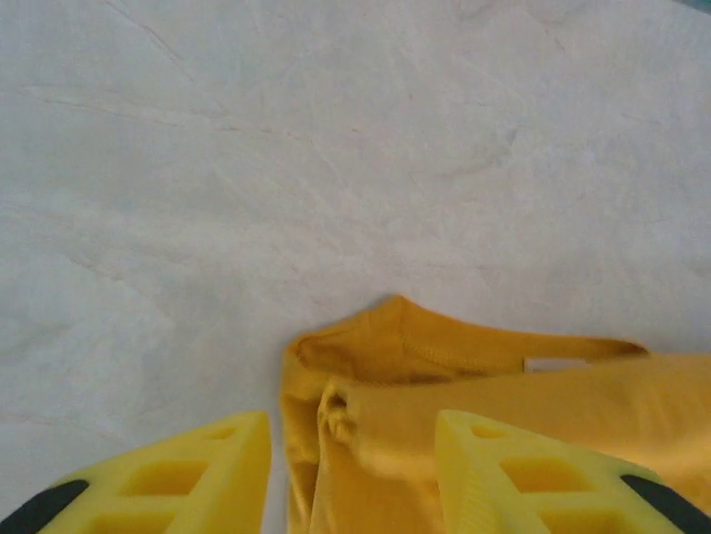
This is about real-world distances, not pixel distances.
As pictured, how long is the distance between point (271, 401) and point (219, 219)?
0.273 feet

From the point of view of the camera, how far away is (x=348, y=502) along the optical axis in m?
0.181

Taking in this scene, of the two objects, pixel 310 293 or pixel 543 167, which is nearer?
pixel 310 293

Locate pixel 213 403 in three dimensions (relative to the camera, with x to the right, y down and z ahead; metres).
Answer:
(-0.058, 0.057, 0.185)

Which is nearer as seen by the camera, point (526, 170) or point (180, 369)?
point (180, 369)

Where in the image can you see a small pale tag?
[552, 363]

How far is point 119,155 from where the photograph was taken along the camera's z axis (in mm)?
180

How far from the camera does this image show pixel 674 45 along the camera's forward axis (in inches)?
11.41

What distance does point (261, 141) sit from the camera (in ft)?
0.652

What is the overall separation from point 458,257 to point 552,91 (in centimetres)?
12.0

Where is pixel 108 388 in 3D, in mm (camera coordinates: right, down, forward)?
(-97, 48, 174)

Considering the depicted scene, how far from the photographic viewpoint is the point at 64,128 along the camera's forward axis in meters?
0.174

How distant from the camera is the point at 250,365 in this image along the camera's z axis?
0.191m

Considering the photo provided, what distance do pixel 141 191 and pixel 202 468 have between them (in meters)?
0.143

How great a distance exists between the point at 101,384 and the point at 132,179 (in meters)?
0.084

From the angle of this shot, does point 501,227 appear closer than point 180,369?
No

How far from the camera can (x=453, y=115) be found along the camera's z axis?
9.13 inches

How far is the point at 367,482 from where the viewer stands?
0.608 feet
